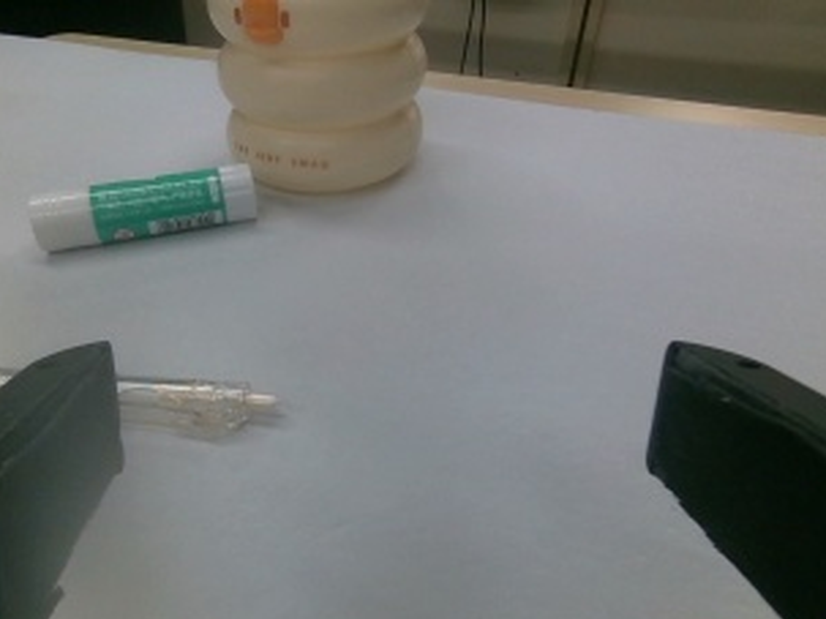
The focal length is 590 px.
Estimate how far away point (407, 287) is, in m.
0.231
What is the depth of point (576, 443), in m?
0.170
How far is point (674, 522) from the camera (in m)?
0.150
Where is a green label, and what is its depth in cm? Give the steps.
Pixel: (170, 203)
Opposite edges: (92, 215), (222, 196)
Apparent size = √((222 − 92)² + (215 − 196)²) = 131 px
Actual size ≈ 5.5 cm
Depth = focal length × actual size ÷ apparent size = 590 × 5.5 ÷ 131 = 24.8 cm
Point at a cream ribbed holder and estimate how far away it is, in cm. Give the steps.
Pixel: (323, 58)
Opposite edges: (227, 96), (413, 96)
Apparent size = 413 − 227 = 186 px
Actual size ≈ 8.6 cm
Depth = focal length × actual size ÷ apparent size = 590 × 8.6 ÷ 186 = 27.3 cm
